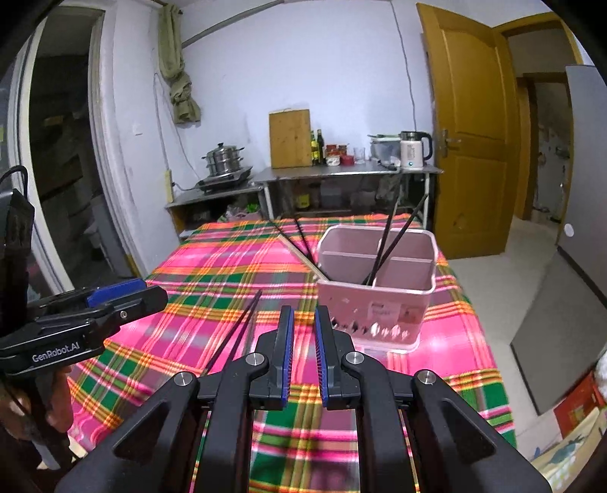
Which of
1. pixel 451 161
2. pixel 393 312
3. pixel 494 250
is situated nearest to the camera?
pixel 393 312

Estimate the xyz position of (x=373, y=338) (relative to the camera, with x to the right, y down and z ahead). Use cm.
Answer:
(9.9, 11.6, 29.7)

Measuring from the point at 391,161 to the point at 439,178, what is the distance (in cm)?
34.8

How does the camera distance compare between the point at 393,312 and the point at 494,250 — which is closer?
the point at 393,312

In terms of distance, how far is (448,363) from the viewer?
243mm

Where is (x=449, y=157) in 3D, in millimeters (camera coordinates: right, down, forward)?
(969, -633, 1211)

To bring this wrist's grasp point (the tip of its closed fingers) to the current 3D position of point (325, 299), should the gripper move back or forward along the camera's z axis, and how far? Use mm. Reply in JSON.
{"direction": "forward", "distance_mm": 161}

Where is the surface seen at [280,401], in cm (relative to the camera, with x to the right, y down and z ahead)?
(-0.7, 4.7, 6.4)

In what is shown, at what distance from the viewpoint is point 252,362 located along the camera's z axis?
75 mm

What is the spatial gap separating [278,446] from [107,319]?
0.714 ft

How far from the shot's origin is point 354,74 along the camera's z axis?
130.8 centimetres

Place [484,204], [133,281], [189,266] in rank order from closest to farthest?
[133,281] < [189,266] < [484,204]

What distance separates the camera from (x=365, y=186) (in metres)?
1.645

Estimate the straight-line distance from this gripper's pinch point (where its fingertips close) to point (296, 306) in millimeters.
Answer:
278

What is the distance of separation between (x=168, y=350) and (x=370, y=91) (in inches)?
73.42

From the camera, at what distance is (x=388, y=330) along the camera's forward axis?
0.279 meters

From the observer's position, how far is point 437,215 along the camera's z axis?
1420 millimetres

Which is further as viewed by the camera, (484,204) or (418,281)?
(484,204)

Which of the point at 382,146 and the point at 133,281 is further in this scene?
the point at 382,146

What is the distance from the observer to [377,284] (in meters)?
0.293

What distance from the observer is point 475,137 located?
110.2cm

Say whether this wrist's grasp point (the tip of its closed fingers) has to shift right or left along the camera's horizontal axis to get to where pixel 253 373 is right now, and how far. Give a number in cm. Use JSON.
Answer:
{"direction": "left", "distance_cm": 1.7}

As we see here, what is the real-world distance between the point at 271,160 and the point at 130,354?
163.0 cm

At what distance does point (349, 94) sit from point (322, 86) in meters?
0.207

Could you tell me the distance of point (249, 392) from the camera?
0.064 metres

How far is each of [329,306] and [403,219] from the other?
48.8 centimetres

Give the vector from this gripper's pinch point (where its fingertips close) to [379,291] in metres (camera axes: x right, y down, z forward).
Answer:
(0.086, 0.005, 0.121)
